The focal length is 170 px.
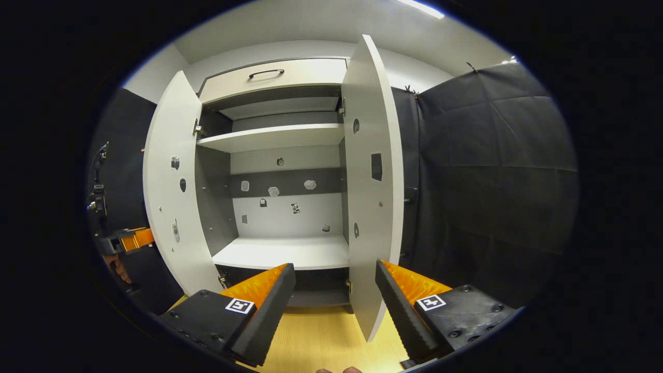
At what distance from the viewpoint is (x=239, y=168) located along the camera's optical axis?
550 millimetres

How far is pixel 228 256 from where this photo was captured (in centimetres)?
38.5

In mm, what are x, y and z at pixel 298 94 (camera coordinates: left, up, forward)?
(94, 300, 379)

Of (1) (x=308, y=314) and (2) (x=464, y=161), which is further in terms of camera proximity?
(2) (x=464, y=161)

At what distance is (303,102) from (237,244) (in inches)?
22.97

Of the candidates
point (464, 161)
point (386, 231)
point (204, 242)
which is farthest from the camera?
point (464, 161)

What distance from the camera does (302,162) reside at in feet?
1.94

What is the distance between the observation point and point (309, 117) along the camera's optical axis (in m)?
0.56

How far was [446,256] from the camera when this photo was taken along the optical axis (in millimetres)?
633

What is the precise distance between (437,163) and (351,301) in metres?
0.78

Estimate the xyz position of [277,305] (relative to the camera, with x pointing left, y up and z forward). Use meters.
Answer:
(0.038, -0.089, 0.083)

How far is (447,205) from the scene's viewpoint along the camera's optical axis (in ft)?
2.16

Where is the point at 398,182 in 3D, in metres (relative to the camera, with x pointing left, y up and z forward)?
(-0.063, 0.009, 0.151)

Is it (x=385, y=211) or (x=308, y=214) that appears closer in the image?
(x=385, y=211)

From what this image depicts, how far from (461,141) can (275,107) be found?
2.530 feet

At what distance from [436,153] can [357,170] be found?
26.72 inches

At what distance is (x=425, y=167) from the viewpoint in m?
0.80

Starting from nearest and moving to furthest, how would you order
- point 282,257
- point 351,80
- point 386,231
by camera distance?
point 386,231, point 351,80, point 282,257

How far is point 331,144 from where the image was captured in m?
0.57

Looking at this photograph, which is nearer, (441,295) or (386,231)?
(441,295)

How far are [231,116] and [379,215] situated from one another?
60.5 centimetres

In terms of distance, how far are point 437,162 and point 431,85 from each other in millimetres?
769

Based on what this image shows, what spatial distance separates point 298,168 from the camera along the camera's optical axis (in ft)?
1.95
